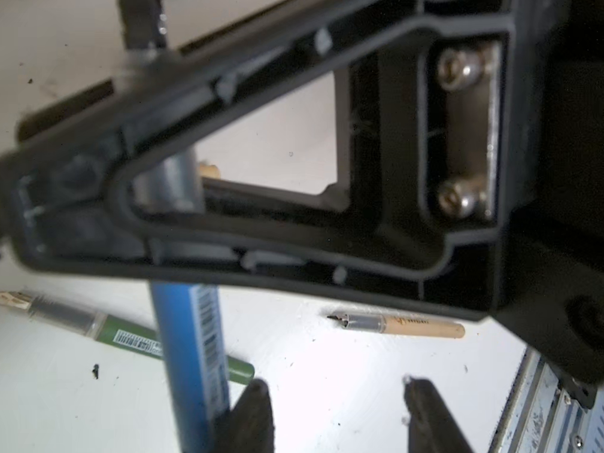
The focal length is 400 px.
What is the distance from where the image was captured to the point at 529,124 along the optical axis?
6.2 centimetres

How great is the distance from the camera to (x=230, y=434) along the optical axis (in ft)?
0.265

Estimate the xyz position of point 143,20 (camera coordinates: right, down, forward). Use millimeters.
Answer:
(-23, -29, 60)

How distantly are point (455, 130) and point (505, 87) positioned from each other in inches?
0.40

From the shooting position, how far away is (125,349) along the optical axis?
0.211m

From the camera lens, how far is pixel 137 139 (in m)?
0.057

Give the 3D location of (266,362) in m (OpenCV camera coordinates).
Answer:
(-0.018, 0.071, 0.244)

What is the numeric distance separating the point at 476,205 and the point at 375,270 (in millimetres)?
20

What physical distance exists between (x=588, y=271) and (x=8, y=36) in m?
0.262

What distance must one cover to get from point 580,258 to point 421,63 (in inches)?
1.52

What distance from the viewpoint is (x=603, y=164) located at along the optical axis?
0.058 metres

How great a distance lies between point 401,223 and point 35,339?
0.618 feet

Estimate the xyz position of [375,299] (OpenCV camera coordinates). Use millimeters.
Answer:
(13, 12, 72)

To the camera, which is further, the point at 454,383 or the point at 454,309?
the point at 454,383

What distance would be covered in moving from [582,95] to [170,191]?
66mm

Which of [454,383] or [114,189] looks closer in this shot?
[114,189]

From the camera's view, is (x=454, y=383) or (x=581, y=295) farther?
(x=454, y=383)

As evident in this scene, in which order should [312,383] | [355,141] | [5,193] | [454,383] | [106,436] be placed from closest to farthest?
[5,193] → [355,141] → [106,436] → [312,383] → [454,383]

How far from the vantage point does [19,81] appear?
208 millimetres

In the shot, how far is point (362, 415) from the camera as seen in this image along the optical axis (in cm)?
26.6

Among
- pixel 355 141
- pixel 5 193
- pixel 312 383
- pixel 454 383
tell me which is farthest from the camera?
pixel 454 383

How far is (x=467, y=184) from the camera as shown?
0.218 ft

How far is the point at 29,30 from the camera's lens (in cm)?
21.3
